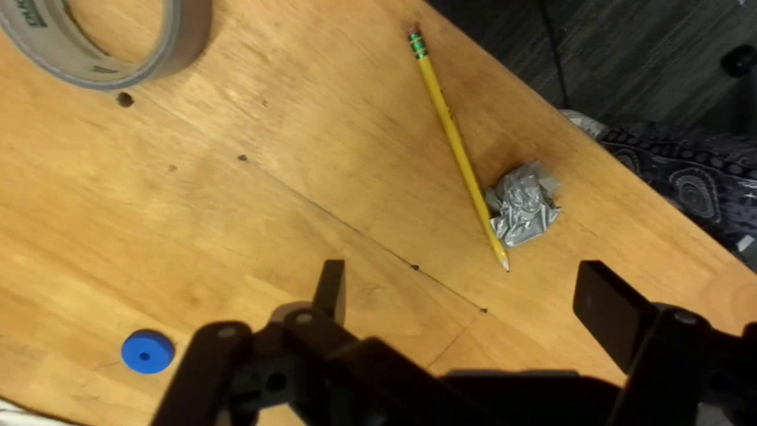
### The blue disc less wide than 2cm? Write 1 for yes and 0 for no.
0

### How far back from the lens is the blue disc (cm)? Digits only.
33.9

### From this vantage point, how far off is the grey tape roll (cm)? Digits only.
22.7

